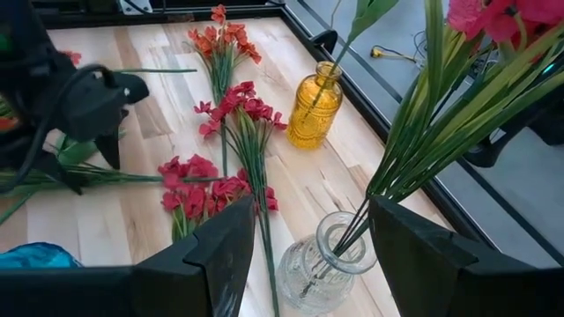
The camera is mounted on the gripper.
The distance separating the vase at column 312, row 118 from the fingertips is 30.5 cm.
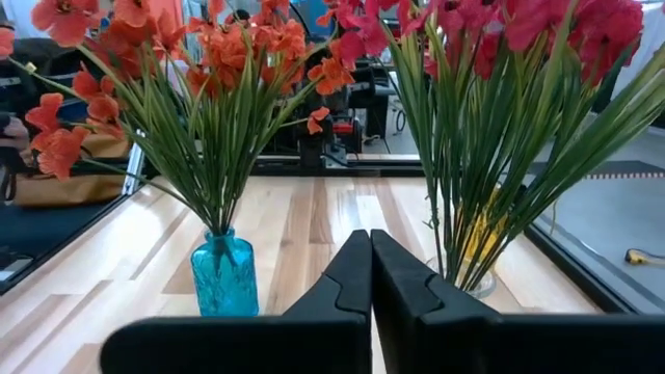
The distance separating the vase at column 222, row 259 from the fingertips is 26.4 cm.
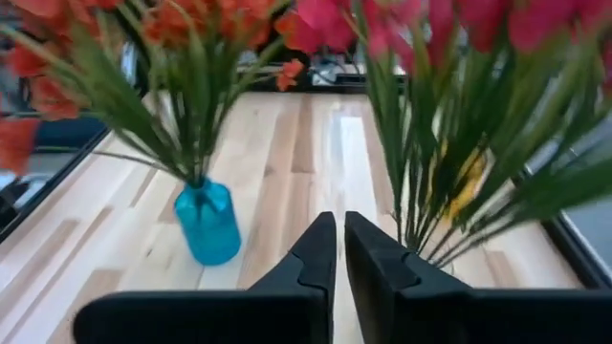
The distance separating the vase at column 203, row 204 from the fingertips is 25.7 cm.
